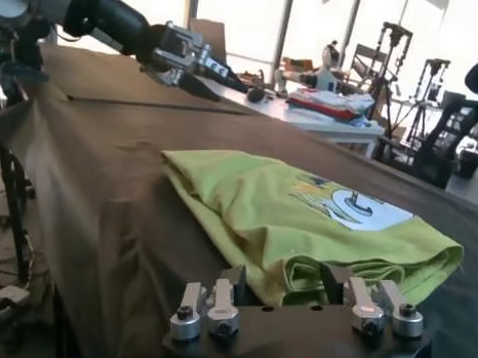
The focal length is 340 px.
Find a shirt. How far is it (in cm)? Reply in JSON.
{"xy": [297, 222], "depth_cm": 29.6}
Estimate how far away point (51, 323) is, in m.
1.101
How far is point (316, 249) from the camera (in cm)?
26.2
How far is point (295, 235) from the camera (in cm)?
26.8
